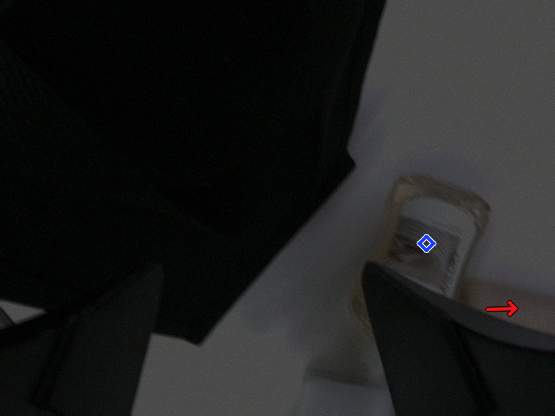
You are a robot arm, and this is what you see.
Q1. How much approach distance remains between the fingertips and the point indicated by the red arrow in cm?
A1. 5.2 cm

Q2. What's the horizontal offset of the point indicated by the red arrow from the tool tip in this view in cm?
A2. 20.5 cm to the right

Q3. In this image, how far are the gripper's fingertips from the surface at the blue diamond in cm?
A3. 21.7 cm

